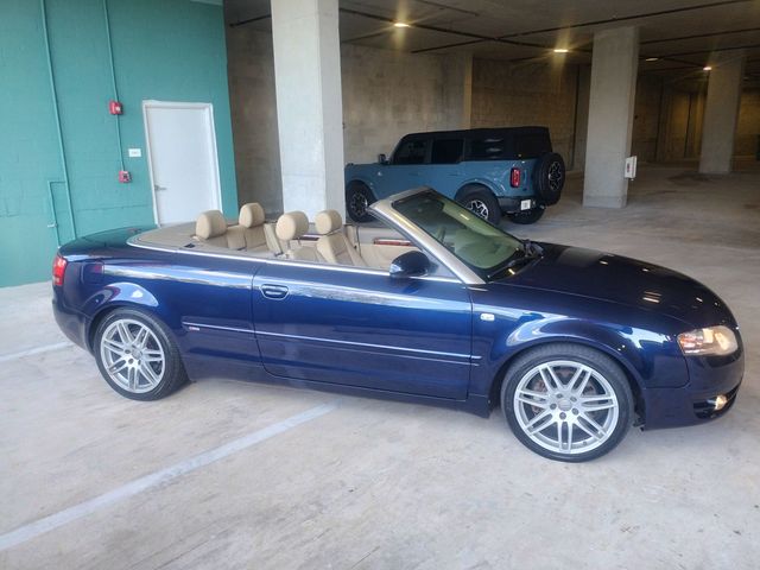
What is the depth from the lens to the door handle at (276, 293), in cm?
311.4
